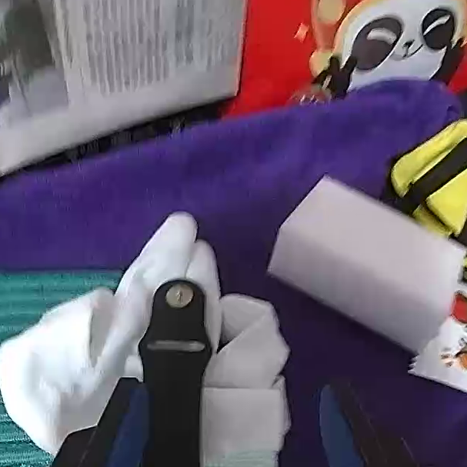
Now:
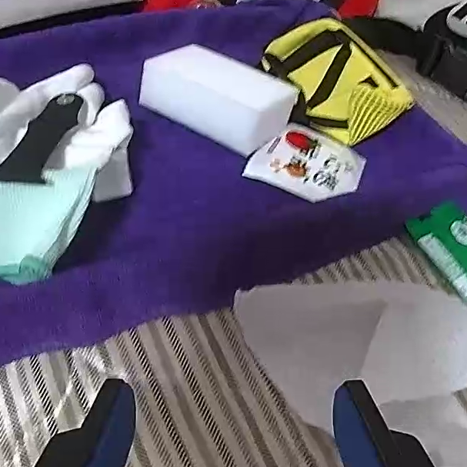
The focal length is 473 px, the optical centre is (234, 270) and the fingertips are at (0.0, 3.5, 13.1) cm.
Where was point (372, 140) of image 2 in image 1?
out of view
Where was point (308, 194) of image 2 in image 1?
out of view
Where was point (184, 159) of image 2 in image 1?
[333, 357]
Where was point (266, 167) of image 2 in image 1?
[437, 361]
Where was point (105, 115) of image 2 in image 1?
[241, 319]
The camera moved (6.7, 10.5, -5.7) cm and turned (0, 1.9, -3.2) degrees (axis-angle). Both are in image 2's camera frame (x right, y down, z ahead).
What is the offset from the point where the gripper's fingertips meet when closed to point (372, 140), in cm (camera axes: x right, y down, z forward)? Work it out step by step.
Same point in image 1: out of view, so can't triangulate
Depth ~ 30.5 cm
Right of the camera ~ 9.5 cm
Down from the camera ~ -8.9 cm
Offset = (right, down, depth) - fingertips = (9.5, -8.9, 30.5) - (0.0, 3.5, 13.1) = (9.5, -12.4, 17.4) cm
Between the fingers? no
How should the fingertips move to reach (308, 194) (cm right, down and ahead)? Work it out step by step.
Same point in image 1: out of view, so can't triangulate
Depth ~ 25.8 cm
Right of the camera = (x - centre x) * depth / focal length = (308 - 234) * 25.8 / 473 = 4.0 cm
Down from the camera = (y - centre y) * depth / focal length = (194 - 270) * 25.8 / 473 = -4.1 cm
Offset = (right, down, depth) - fingertips = (4.0, -4.1, 25.8) - (0.0, 3.5, 13.1) = (4.0, -7.6, 12.7) cm
Between the fingers? no
